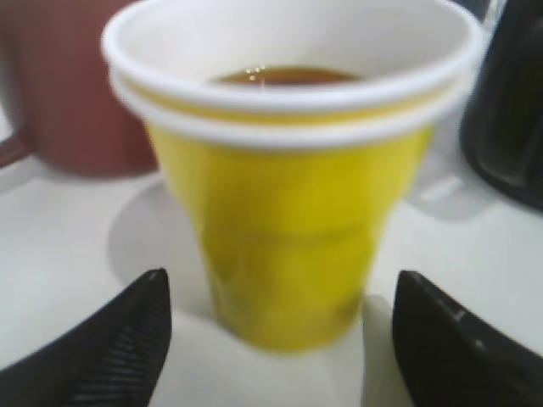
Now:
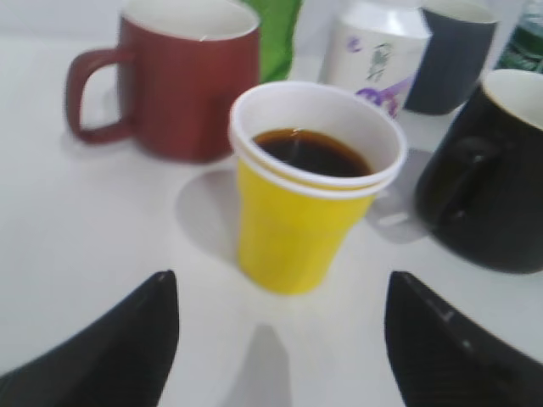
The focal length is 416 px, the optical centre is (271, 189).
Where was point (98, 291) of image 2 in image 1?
out of view
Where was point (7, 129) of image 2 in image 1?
out of view
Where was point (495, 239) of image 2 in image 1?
out of view
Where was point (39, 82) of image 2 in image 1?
out of view
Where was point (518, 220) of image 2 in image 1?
out of view
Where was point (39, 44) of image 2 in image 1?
out of view
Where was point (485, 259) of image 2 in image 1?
out of view
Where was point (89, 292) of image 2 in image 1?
out of view
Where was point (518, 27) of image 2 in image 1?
out of view
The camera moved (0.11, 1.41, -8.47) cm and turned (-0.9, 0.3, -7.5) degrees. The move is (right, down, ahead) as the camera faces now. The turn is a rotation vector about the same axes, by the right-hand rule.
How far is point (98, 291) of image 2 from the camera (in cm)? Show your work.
Match in image 1: out of view, so can't triangulate
Depth ≈ 18.6 cm
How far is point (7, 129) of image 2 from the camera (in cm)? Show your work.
Match in image 1: out of view, so can't triangulate
Depth ≈ 28.9 cm
